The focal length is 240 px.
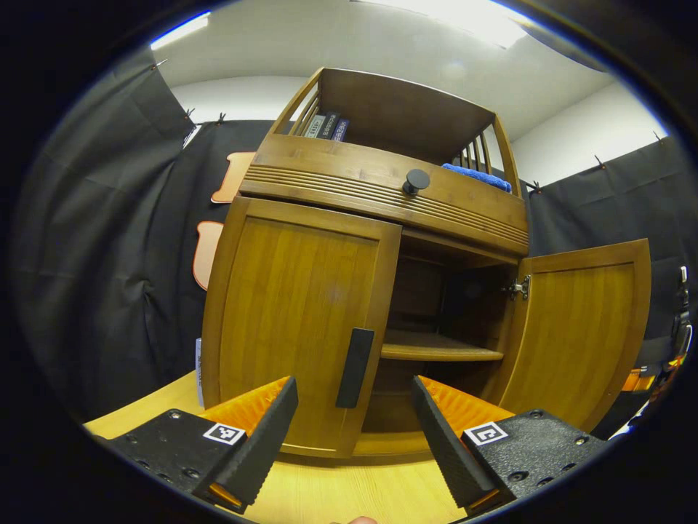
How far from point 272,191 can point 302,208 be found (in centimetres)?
5.7

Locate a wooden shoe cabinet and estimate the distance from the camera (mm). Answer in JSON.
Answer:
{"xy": [358, 291], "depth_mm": 324}

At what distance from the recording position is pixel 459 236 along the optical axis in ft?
1.102

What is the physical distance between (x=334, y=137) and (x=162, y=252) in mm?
842

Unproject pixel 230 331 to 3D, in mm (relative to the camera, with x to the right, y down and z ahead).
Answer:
(-175, 115, 296)

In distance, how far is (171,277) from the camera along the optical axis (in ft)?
2.500

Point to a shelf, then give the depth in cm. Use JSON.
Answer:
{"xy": [438, 353], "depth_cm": 35.2}

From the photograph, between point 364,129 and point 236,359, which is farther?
point 364,129

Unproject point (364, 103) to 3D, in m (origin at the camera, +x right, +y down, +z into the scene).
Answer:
(0.045, -0.578, 0.586)

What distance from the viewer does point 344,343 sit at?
0.315 m

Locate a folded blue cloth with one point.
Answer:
(478, 175)

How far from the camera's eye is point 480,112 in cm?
48.7

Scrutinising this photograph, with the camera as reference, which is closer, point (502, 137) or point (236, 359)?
point (236, 359)

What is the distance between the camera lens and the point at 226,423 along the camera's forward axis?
7.2 cm

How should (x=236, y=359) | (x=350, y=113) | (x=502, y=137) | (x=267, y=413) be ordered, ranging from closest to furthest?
(x=267, y=413), (x=236, y=359), (x=502, y=137), (x=350, y=113)

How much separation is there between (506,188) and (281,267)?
46.2 centimetres

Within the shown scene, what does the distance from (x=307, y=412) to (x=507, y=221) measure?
1.646 ft

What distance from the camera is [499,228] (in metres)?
0.338

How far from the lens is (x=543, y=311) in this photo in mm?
295

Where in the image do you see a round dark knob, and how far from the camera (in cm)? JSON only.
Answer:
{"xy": [416, 180], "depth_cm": 31.4}

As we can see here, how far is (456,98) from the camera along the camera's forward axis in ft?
1.536
